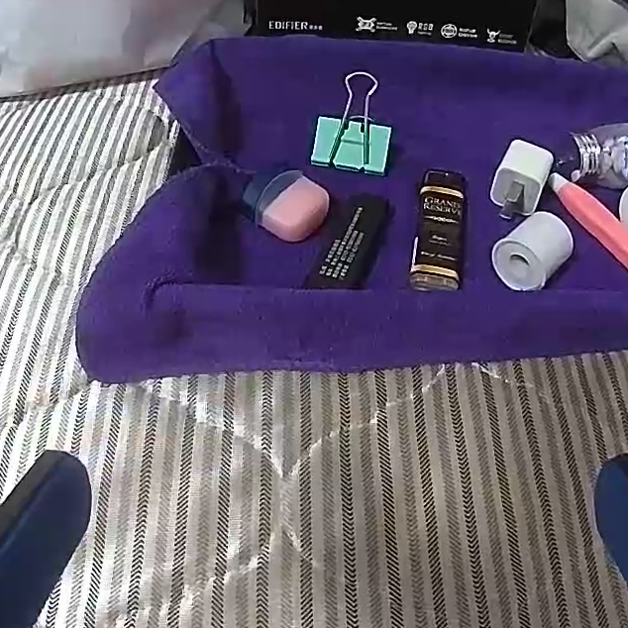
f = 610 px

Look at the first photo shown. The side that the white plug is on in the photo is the right.
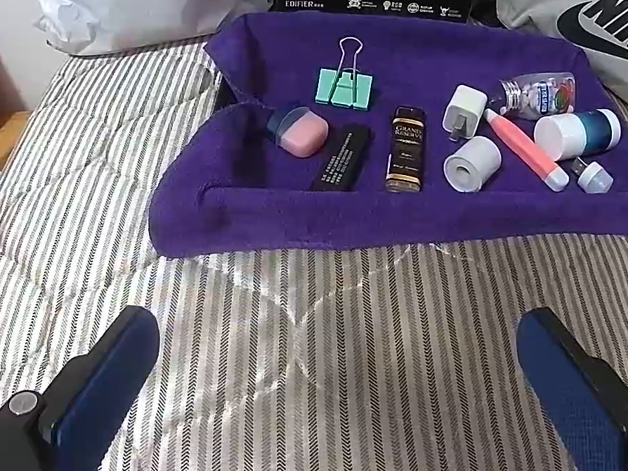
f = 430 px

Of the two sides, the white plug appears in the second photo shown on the right.
